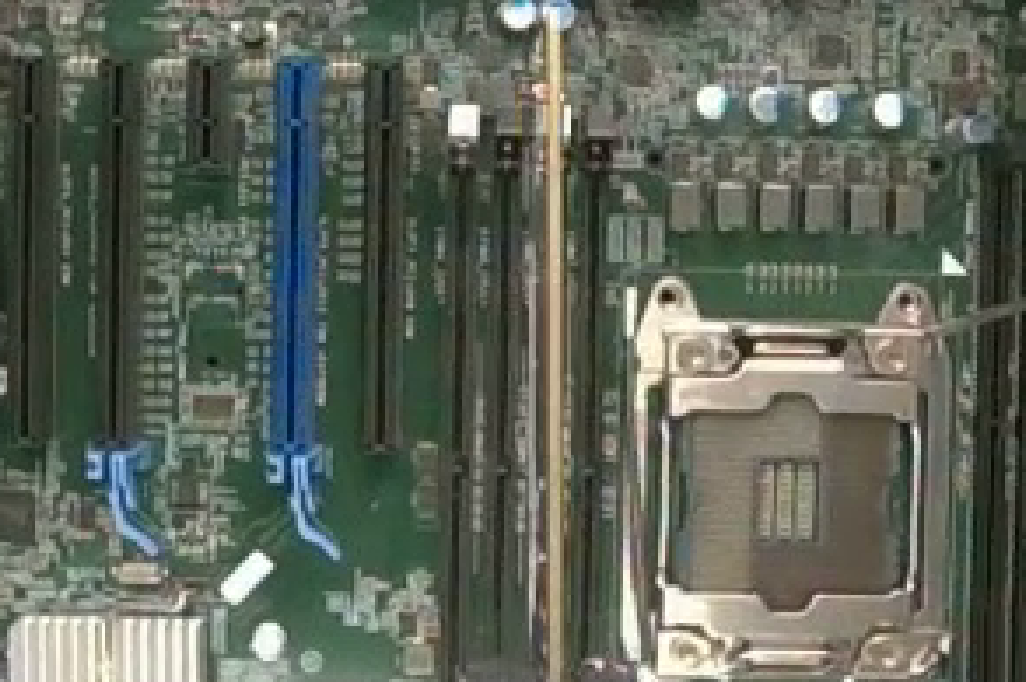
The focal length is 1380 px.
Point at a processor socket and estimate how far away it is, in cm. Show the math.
Location: (789, 529)
Edges: (784, 678), (789, 321)
Span in the image = √((789 − 784)² + (678 − 321)²) = 357 px
Actual span ≈ 8.3 cm
Distance = focal length × actual span ÷ span in the image = 1380 × 8.3 ÷ 357 = 32.1 cm
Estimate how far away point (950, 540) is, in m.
0.325
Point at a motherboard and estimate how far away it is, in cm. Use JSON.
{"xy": [250, 134], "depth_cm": 32.3}
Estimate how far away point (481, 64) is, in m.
0.323
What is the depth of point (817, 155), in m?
0.323
